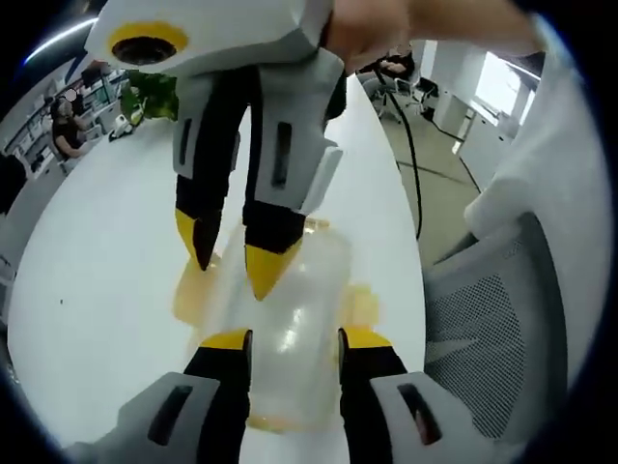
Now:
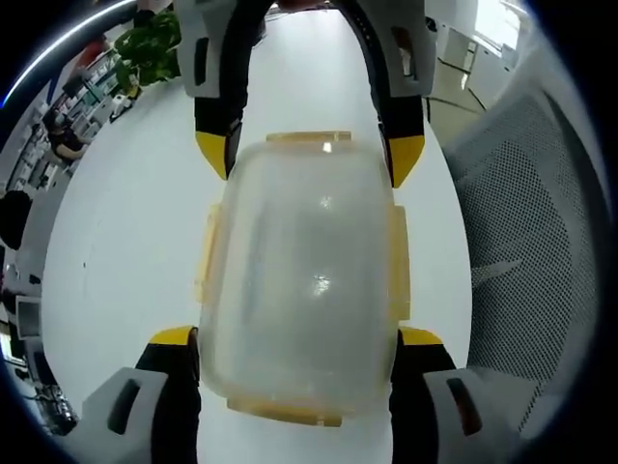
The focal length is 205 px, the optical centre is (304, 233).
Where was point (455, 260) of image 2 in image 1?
hidden
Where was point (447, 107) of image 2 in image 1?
[434, 179]
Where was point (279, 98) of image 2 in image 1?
hidden
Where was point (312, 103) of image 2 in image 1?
hidden
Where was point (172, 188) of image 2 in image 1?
[154, 272]
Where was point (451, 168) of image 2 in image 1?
[427, 293]
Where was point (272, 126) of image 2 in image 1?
hidden
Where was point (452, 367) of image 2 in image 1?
on the gripper
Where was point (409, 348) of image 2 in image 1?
on the gripper
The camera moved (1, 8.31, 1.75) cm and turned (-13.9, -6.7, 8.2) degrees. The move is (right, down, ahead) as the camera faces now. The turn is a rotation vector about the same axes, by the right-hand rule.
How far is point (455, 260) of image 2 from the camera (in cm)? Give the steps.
In image 1: hidden, so can't triangulate
Estimated depth ≈ 15.9 cm
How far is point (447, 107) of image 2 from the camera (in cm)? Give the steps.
In image 1: (434, 179)
Lens distortion: too large to triangulate
Estimated depth ≈ 125.0 cm
